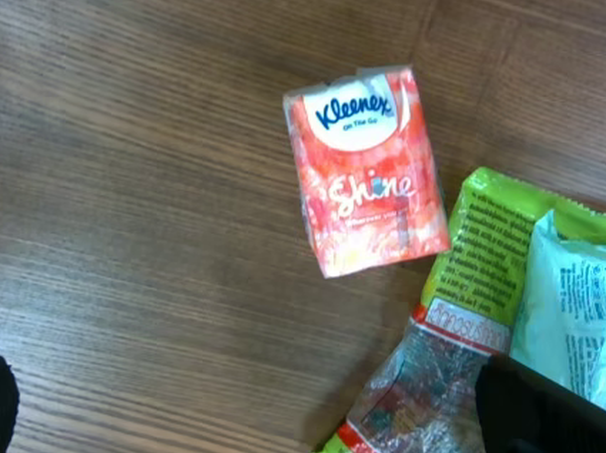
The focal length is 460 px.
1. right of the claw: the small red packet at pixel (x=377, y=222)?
yes
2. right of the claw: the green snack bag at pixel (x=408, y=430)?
yes
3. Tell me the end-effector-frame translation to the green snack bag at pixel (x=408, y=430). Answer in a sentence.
The TCP reaches the green snack bag at pixel (x=408, y=430) after a tool-frame translation of 2.9 inches right, 4.4 inches down and 3.1 inches forward.
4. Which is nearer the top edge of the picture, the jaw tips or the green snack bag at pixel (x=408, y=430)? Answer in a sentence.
The jaw tips are nearer the top of the picture than the green snack bag at pixel (x=408, y=430).
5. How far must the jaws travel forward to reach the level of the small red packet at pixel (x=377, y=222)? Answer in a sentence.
In the gripper's forward direction, the gap from the tips to the small red packet at pixel (x=377, y=222) measures 3.6 inches.
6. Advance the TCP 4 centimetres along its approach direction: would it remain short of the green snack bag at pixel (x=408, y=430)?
yes
